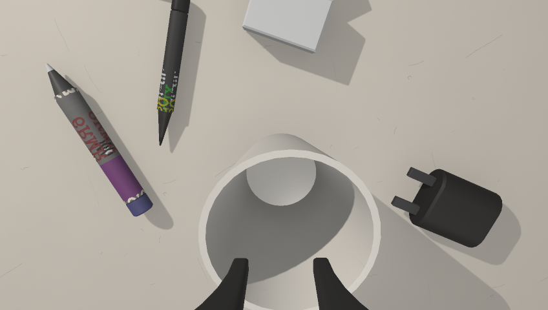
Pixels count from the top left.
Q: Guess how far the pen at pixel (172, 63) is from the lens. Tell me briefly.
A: Maybe 21.2 cm.
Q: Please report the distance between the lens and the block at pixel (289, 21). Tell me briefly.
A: Its depth is about 19.8 cm.
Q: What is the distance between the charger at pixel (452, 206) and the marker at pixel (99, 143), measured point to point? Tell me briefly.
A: The distance is about 22.8 cm.
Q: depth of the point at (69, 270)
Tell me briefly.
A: It's 25.6 cm away.
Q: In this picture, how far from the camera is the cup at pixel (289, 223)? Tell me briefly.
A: Depth: 22.1 cm.
